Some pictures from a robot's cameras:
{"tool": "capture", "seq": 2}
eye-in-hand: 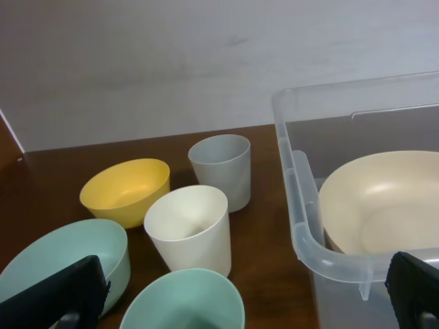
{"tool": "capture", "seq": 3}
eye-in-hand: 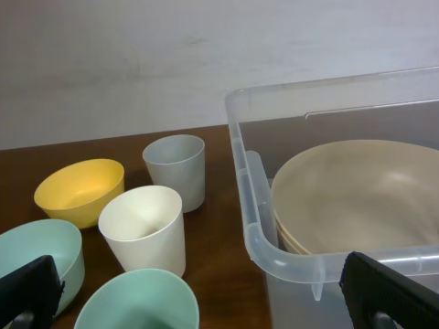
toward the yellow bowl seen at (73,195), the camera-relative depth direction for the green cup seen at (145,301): farther
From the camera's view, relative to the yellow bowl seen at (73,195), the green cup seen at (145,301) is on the right.
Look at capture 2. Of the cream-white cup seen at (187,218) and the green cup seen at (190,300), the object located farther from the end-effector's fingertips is the cream-white cup.
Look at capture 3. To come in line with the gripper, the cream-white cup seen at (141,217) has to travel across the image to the right.
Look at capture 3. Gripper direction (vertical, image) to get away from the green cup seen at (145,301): up.
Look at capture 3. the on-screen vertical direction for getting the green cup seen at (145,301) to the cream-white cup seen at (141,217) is up
